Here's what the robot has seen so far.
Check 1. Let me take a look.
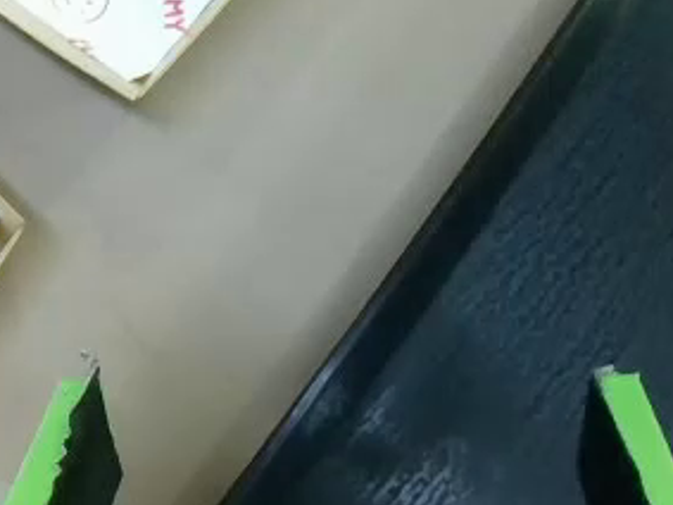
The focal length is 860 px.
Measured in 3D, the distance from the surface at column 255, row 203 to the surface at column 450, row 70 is 2.9 inches.
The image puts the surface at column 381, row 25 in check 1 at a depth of 10.4 inches.
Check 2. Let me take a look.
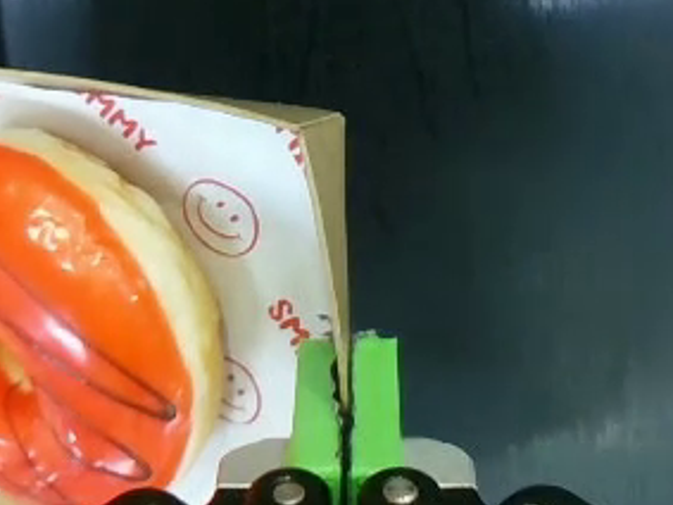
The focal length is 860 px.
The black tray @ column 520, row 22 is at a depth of 9.4 inches.
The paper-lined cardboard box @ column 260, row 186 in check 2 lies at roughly 6.2 inches from the camera.
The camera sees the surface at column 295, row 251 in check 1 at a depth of 10.1 inches.
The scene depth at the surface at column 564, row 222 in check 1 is 10.3 inches.
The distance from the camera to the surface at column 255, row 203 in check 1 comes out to 10.1 inches.
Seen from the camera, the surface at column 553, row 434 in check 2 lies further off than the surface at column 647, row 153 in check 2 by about 2.2 inches.
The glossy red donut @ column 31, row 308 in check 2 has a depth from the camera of 6.3 inches.
